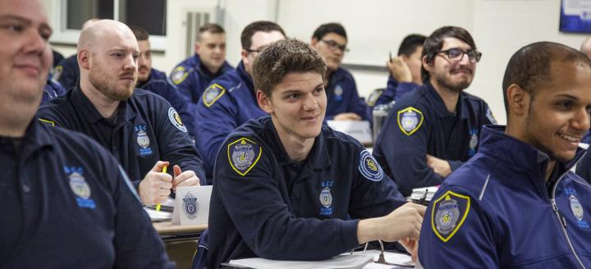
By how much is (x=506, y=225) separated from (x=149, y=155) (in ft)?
6.36

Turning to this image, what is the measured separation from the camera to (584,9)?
5895mm

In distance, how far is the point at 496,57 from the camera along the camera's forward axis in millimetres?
6293

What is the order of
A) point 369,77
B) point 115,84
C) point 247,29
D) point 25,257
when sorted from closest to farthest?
point 25,257 → point 115,84 → point 247,29 → point 369,77

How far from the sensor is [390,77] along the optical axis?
6117 mm

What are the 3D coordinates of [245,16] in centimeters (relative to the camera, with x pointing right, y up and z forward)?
(-51, 121, 834)

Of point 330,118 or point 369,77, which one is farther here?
point 369,77

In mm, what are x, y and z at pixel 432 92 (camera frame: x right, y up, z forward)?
(699, 216, 4160)

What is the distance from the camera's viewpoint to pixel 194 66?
23.5 feet

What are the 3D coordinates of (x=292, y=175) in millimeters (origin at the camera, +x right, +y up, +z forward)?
(-9, -126, 2469)

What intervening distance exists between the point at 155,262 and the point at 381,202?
3.95ft

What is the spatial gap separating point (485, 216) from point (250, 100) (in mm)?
2906

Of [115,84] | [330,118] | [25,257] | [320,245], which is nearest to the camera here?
[25,257]

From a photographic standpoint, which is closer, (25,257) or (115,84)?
(25,257)

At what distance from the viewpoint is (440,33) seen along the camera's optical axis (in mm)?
4422

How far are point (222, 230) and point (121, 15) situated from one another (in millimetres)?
7610

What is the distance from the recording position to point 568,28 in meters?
5.94

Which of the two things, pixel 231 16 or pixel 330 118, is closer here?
pixel 330 118

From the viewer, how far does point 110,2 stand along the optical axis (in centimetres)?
969

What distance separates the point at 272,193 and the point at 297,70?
0.40 metres

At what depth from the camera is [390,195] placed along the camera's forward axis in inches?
103

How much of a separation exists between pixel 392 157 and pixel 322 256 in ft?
5.97

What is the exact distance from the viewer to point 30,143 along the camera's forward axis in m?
1.38
